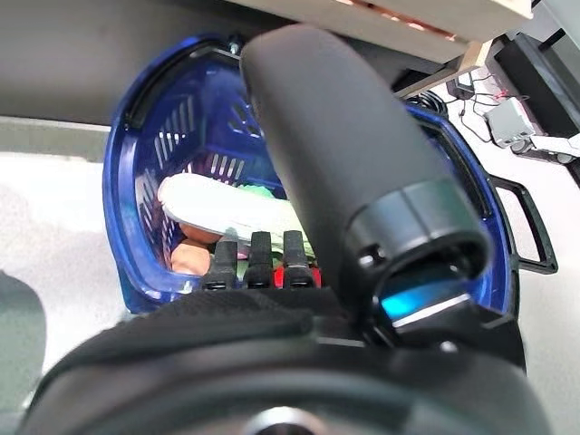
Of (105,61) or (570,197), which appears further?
(570,197)

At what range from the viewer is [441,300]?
2.24 inches

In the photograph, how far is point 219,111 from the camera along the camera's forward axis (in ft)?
1.239

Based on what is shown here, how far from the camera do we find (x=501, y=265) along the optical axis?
12.96 inches

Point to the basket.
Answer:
[144,182]

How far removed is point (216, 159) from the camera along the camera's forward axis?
17.29 inches

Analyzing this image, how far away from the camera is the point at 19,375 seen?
372 mm

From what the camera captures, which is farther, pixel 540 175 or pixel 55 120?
pixel 540 175

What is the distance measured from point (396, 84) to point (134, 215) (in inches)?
19.16

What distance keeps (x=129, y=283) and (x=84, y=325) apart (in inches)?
13.04

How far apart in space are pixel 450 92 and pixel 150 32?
3.835 ft

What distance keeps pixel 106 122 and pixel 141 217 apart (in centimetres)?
43.8

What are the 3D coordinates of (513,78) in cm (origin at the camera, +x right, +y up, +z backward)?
(107.7, 63.6, -130.4)

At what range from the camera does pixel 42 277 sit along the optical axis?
424 mm

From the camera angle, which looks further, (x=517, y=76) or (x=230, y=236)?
(x=517, y=76)

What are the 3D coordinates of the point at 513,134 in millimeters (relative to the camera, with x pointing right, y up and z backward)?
(898, 307, -1091)

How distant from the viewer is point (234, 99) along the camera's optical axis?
369 millimetres

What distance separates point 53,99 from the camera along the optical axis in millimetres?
466
